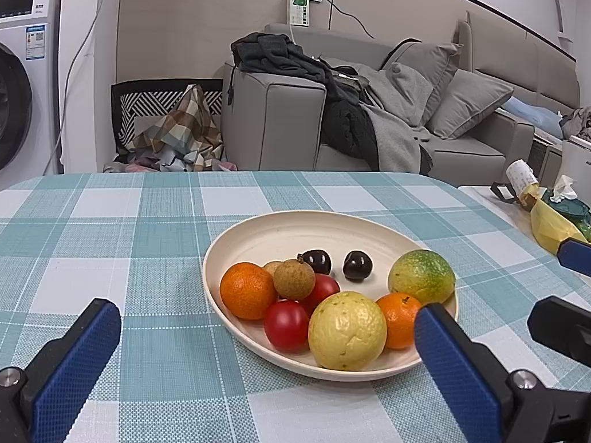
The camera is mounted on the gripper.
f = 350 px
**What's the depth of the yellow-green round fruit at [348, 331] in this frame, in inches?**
The depth of the yellow-green round fruit at [348, 331] is 6.9 inches.

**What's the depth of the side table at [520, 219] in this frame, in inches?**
The depth of the side table at [520, 219] is 26.3 inches.

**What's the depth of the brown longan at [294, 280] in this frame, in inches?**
The depth of the brown longan at [294, 280] is 8.5 inches.

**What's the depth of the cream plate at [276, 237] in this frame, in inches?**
The depth of the cream plate at [276, 237] is 12.8 inches.

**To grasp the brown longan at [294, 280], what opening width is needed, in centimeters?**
The width of the brown longan at [294, 280] is 2.8 centimeters.

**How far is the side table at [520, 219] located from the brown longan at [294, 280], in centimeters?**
The 3D distance between the side table at [520, 219] and the brown longan at [294, 280] comes to 73.6 centimeters.

